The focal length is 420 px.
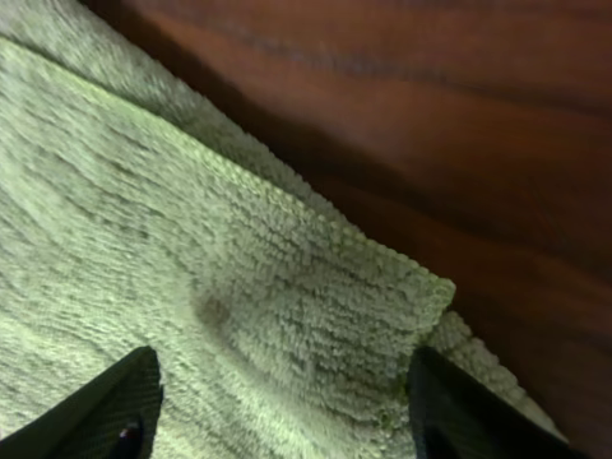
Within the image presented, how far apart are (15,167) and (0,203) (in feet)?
0.048

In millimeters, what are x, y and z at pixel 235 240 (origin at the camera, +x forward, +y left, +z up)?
(101, 18, -3)

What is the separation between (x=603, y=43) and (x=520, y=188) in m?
0.031

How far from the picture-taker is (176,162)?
0.104 metres

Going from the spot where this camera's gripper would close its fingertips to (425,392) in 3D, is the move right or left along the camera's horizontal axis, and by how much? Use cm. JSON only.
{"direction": "right", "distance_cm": 3.1}

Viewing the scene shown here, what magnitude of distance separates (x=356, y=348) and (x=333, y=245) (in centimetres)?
2.5

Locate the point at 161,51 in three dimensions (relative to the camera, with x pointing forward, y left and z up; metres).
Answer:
(0.114, 0.041, 0.050)

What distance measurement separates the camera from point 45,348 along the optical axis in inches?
5.12

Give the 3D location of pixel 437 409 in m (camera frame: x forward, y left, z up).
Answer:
(0.083, -0.026, -0.036)

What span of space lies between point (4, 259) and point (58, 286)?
0.94 inches

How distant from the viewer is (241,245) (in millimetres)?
101

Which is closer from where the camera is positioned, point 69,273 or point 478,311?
point 478,311

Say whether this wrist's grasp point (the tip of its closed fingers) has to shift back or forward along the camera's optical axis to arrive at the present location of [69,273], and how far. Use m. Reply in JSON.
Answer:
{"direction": "forward", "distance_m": 0.028}

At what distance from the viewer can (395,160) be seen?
101 mm

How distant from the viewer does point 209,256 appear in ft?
0.343

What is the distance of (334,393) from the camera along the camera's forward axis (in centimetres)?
9.9

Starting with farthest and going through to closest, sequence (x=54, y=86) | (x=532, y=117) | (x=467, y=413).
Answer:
1. (x=54, y=86)
2. (x=532, y=117)
3. (x=467, y=413)

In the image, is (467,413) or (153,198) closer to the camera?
(467,413)

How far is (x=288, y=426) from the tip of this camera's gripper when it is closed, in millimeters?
20

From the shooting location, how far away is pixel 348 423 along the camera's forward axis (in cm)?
10.0

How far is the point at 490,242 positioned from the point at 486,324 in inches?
0.78

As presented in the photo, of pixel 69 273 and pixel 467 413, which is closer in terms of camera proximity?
pixel 467 413

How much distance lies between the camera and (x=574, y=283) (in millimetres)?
94

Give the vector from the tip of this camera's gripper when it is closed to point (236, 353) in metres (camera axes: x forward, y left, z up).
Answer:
(0.011, 0.012, 0.002)

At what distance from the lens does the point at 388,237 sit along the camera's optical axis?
10.5 centimetres

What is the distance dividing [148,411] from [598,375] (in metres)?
0.102

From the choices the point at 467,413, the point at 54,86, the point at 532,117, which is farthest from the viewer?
the point at 54,86
